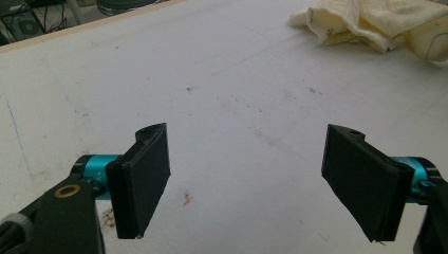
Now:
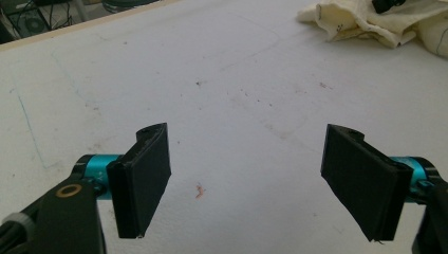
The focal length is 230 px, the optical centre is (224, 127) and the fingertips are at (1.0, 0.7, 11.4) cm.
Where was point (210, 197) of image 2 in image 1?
[198, 204]
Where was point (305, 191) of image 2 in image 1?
[293, 198]
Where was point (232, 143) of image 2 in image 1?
[221, 149]
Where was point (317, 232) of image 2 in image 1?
[303, 239]
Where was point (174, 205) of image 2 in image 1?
[161, 213]
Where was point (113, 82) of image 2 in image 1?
[104, 87]
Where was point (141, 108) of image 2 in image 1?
[130, 114]
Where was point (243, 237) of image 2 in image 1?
[229, 245]
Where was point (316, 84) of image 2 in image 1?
[306, 89]
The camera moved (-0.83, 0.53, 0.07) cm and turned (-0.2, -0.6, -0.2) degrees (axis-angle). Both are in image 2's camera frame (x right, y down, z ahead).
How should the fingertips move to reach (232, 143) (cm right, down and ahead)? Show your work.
In image 1: (221, 149)
Lens distortion: small
Corrected for the turn = (221, 149) rotated by (0.2, 0.6, 0.2) degrees = (223, 148)
Shift in x = 223 - 232 = -9 px, too small to triangulate
Depth ≈ 21.3 cm
Right of the camera = (x - centre x) · depth / focal length = (232 - 224) · 21.3 / 230 = 0.7 cm
Down from the camera = (y - centre y) · depth / focal length = (143 - 127) · 21.3 / 230 = 1.5 cm
From the fingertips = (right, down, depth) - fingertips = (0.7, 1.5, 21.3) - (1.0, 0.7, 11.4) = (-0.3, 0.8, 9.9) cm
Between the fingers? no
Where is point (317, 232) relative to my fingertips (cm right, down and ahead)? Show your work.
In image 1: (303, 239)
Lens distortion: small
Corrected for the turn = (303, 239) rotated by (0.2, 0.6, 0.2) degrees = (305, 239)
Shift in x = 305 - 317 = -12 px
Pixels from centre = 305 - 224 = 81 px
Depth = (focal length · move right - pixels from centre · move ahead) / shift = (230 · (-0.83) - 81 · 0.07) / (-12) = (-190.9 - 5.67) / (-12) = -196.57 / (-12) = 16.4 cm
Right of the camera = (x - centre x) · depth / focal length = (317 - 224) · 16.4 / 230 = 6.6 cm
Down from the camera = (y - centre y) · depth / focal length = (232 - 127) · 16.4 / 230 = 7.5 cm
From the fingertips = (right, down, depth) - fingertips = (6.6, 7.5, 16.4) - (1.0, 0.7, 11.4) = (5.6, 6.8, 5.0) cm
Between the fingers? no
